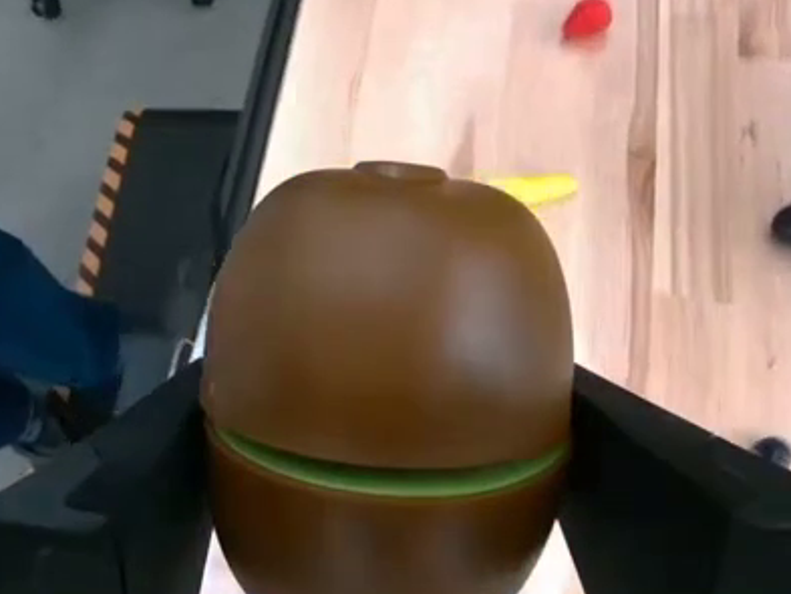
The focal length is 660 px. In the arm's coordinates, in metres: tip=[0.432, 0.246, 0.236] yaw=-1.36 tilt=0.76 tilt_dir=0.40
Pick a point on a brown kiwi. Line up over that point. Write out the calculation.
Brown kiwi: pixel (383, 395)
Spot straight below the gripper: (388, 385)
Gap right in the picture: about 0.002 m
Gap up in the picture: about -0.010 m
Picture right, in the arm's axes = (cos(yaw), sin(yaw)) = (cos(-1.36), sin(-1.36)) = (0.209, -0.978)
Picture up, in the arm's axes = (-sin(yaw), cos(yaw)) = (0.978, 0.209)
Move = gap right * picture right + gap up * picture up = 0.002 * (0.209, -0.978) + (-0.010) * (0.978, 0.209) = (-0.009, -0.004) m
Goal = tip + move = (0.432, 0.246) + (-0.009, -0.004) = (0.423, 0.242) m
Length of the move = sqrt((-0.009)^2 + (-0.004)^2) = 0.010 m
Lined up already (within 0.02 m)? 0.010 < 0.02, so yes
